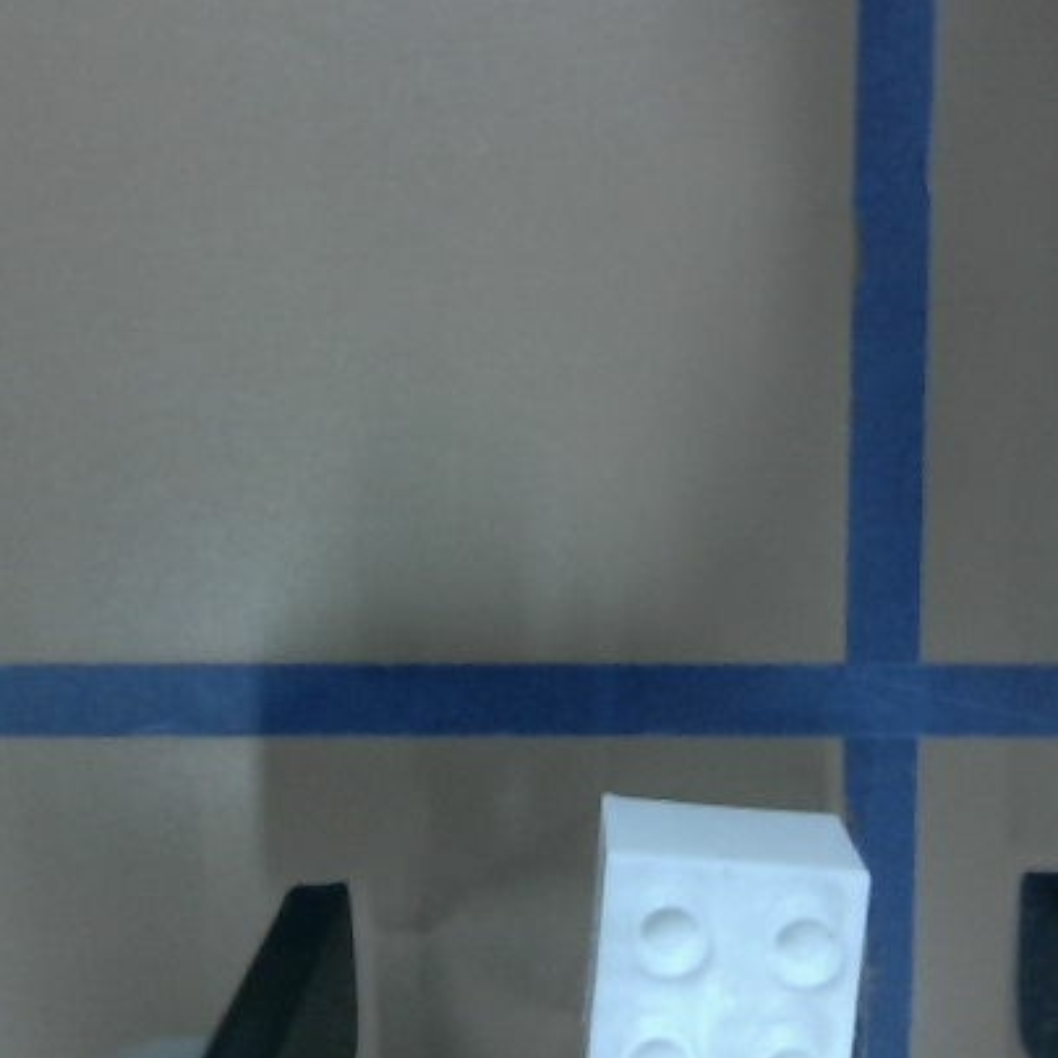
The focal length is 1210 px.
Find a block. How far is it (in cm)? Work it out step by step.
Location: (730, 910)
Edge pixels: (594, 949), (858, 968)
Size in the image = sqrt((858 - 594)**2 + (968 - 949)**2) = 265 px
Physical size ~ 3.1 cm
Depth = focal length * physical size / size in the image = 1210 * 3.1 / 265 = 14.2 cm
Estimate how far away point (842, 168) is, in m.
0.158
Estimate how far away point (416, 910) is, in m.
0.167
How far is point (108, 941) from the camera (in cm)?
16.7
